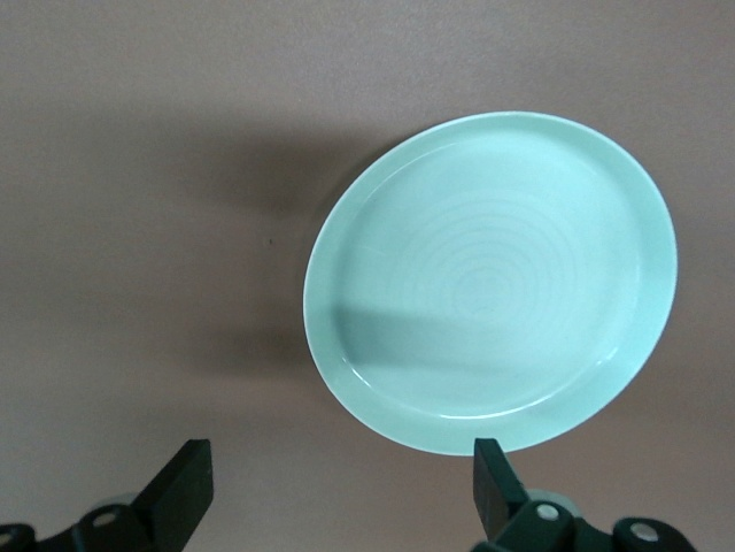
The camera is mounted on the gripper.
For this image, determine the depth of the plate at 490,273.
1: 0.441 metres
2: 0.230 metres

2

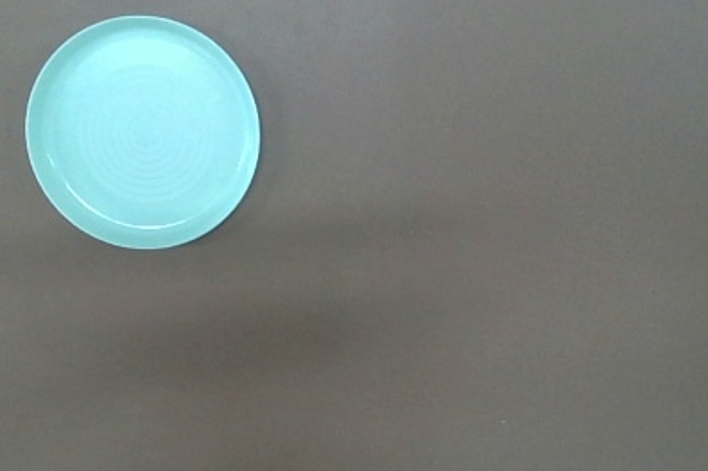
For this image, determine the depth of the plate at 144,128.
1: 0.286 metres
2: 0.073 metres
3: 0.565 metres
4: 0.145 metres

3

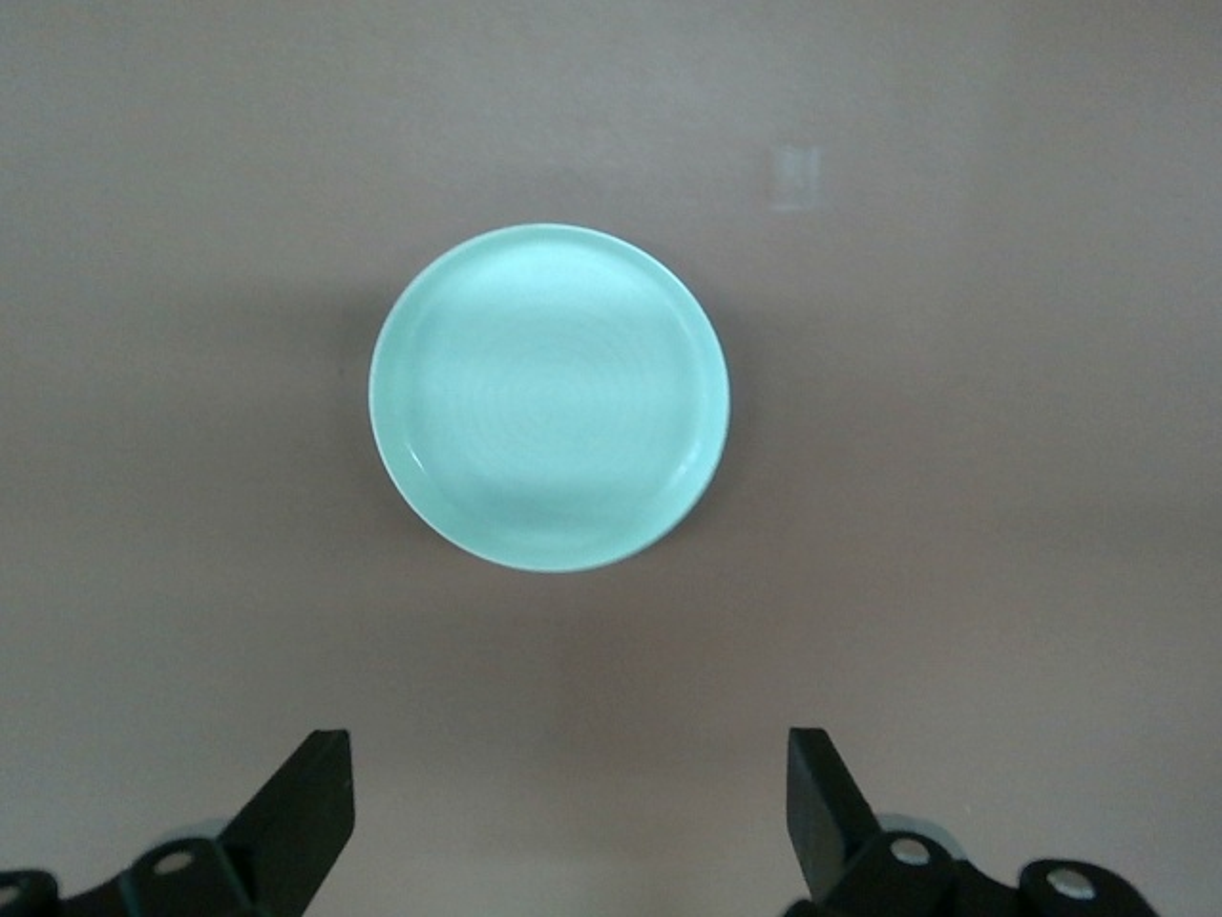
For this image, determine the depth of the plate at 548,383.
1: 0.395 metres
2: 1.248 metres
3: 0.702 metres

1

